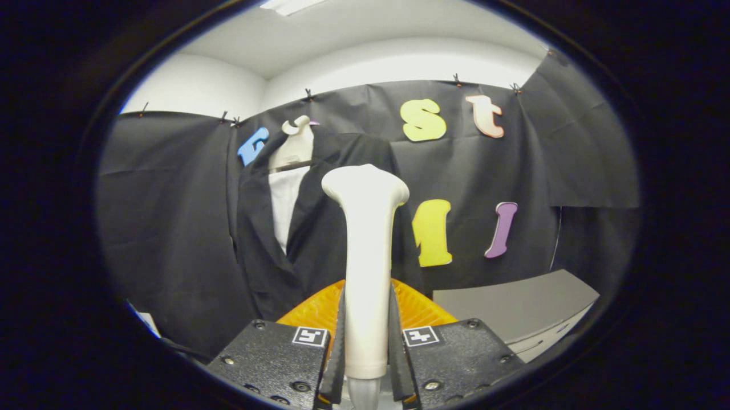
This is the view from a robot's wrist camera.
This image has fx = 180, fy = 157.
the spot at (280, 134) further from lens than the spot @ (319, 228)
yes
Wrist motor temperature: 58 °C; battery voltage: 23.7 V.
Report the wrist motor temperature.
58 °C
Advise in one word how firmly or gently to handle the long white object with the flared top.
Gently
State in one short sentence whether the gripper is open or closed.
The gripper is closed around an object.
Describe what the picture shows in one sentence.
A fisheye view shows a gripper holding a long white object with a flared top, in front of black fabric decorated with colorful letters, with a grey cabinet at the lower right.
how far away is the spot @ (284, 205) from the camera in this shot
It's 13.8 inches away.
